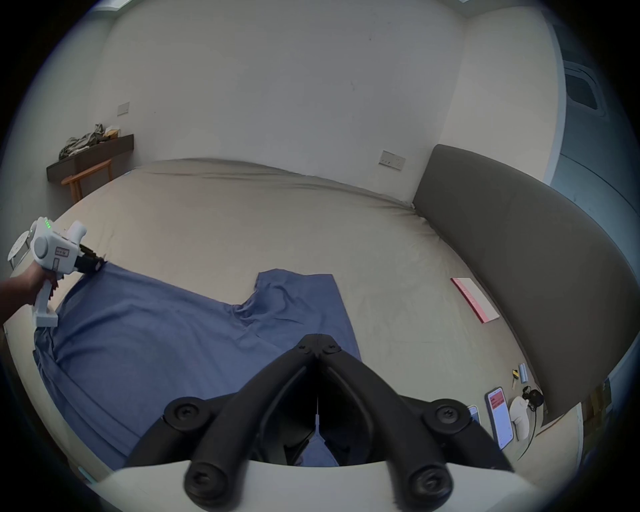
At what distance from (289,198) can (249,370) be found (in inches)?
26.63

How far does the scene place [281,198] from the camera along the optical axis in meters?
0.76

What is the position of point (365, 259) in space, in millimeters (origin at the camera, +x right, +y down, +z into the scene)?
(133, 10, 544)

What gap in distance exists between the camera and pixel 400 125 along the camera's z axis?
96.4cm

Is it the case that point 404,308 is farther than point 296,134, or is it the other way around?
point 296,134

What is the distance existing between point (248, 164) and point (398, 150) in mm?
980

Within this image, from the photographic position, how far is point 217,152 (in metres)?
1.02

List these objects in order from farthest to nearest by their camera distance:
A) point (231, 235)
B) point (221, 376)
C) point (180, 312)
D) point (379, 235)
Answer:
point (379, 235) → point (231, 235) → point (180, 312) → point (221, 376)

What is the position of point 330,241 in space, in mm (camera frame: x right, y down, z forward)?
(31, -47, 580)

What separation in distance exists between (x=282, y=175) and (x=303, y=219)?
543 mm

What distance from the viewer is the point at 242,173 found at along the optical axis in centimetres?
92.0

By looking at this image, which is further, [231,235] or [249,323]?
[231,235]

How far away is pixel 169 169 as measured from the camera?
0.82m

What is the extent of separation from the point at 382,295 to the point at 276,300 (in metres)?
0.26

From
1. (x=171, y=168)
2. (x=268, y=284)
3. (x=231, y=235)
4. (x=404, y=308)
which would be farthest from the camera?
(x=171, y=168)

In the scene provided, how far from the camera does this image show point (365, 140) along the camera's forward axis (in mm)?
1033

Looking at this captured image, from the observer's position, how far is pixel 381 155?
1.09 meters

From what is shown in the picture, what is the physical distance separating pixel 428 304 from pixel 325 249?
1.088 feet

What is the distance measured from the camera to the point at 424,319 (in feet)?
1.32

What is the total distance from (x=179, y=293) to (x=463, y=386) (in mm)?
618

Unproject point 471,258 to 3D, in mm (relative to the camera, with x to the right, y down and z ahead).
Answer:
(692, 9, 685)

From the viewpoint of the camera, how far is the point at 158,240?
1.274 feet

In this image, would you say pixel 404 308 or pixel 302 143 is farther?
pixel 302 143
